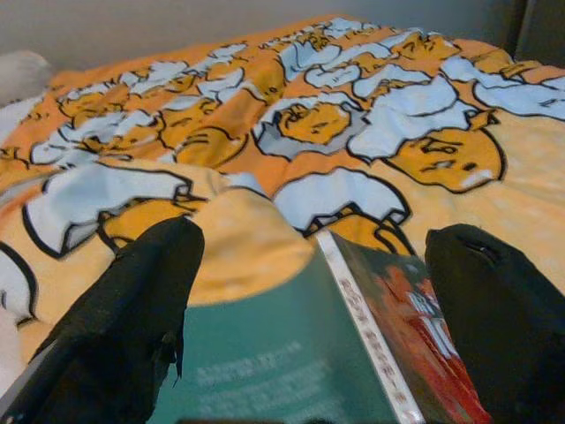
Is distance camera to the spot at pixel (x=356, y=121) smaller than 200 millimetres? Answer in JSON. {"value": false}
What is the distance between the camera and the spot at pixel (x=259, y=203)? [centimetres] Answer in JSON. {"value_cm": 30.3}
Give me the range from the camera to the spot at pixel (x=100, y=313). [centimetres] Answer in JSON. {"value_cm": 6.1}
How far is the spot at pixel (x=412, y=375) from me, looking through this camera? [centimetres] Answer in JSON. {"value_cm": 16.6}
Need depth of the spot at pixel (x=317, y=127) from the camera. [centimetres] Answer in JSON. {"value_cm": 51.2}
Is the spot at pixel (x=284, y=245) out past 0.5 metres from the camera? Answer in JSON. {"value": false}
